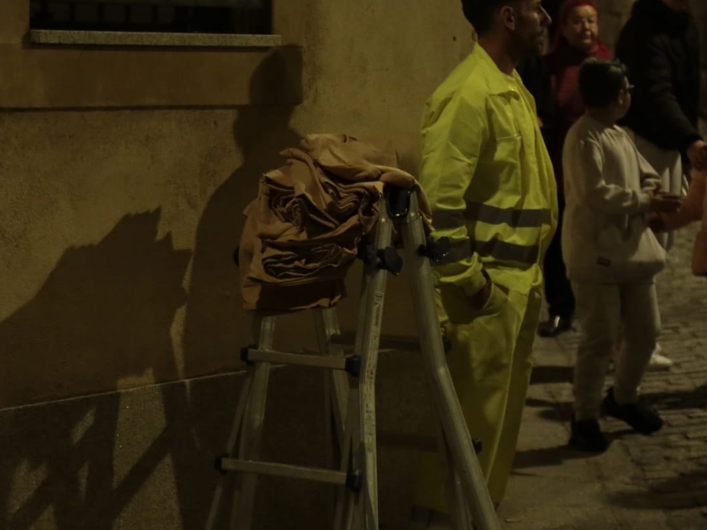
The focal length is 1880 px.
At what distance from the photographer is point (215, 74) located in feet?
19.2

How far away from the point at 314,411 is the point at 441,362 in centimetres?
84

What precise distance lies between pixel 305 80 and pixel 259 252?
3.52 ft

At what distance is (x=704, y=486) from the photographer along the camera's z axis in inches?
304

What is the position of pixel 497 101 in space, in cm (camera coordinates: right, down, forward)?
(47, -53, 610)

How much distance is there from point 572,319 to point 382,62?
5.13 meters

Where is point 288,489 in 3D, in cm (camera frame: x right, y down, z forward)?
(-22, 75, 629)

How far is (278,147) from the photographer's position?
20.1 ft

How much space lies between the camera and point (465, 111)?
601cm

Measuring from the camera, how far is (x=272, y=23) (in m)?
6.11

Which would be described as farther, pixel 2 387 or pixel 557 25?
pixel 557 25

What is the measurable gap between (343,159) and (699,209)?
443 centimetres

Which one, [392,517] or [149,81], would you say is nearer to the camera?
[149,81]

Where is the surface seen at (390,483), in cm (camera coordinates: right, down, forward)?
(13, 78, 670)

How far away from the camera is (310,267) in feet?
17.3

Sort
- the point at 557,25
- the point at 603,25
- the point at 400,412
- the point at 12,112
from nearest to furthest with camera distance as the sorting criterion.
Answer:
1. the point at 12,112
2. the point at 400,412
3. the point at 557,25
4. the point at 603,25

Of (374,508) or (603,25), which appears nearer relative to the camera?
(374,508)

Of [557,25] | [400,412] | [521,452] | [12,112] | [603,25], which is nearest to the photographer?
[12,112]

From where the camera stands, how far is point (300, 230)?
528cm

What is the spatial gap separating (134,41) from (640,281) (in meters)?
3.51

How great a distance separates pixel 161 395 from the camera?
228 inches

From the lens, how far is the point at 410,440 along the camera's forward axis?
5980 mm

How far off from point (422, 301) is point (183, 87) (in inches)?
39.0
